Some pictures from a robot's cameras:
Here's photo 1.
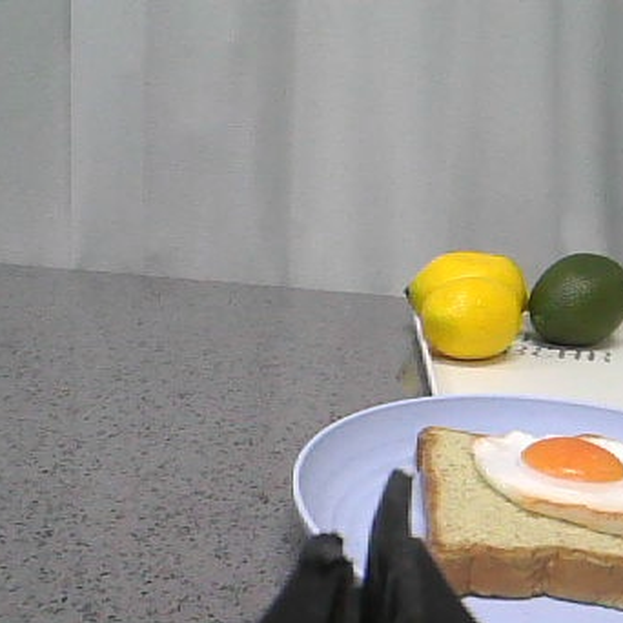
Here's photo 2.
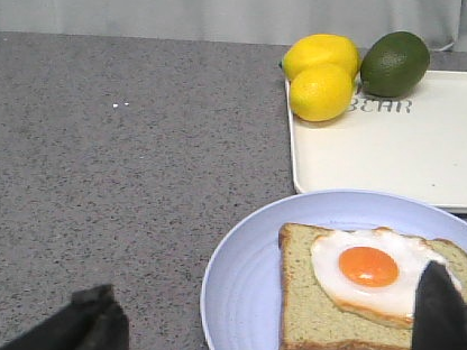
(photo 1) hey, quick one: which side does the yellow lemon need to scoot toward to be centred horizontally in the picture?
left
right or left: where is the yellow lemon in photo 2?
right
